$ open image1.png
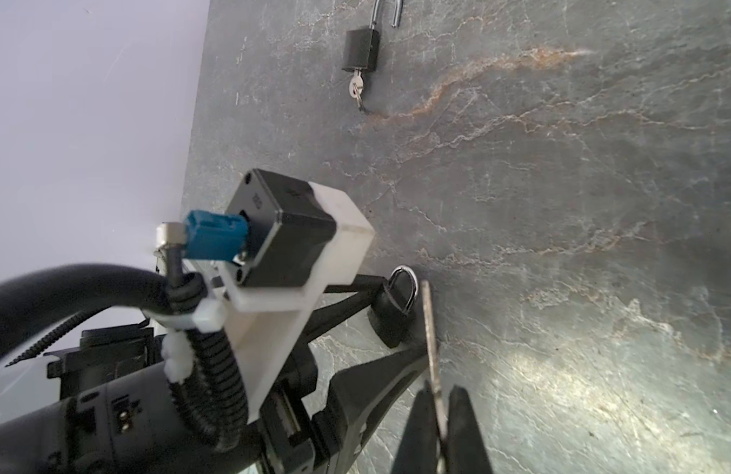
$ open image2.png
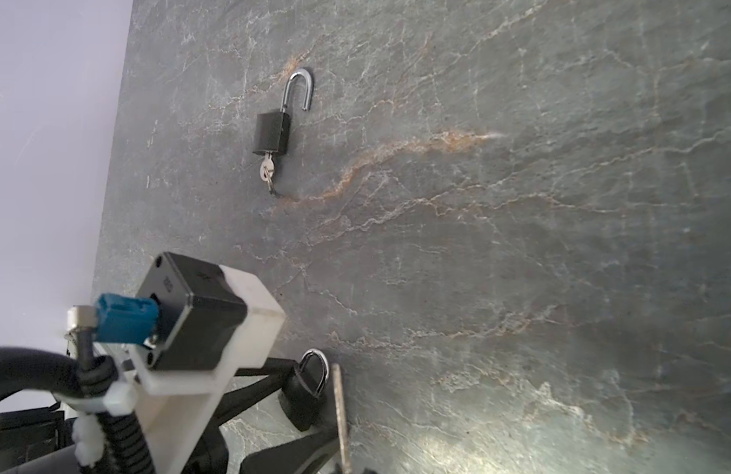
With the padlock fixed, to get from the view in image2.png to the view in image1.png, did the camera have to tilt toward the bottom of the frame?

yes

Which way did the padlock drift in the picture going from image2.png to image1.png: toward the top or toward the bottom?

toward the top

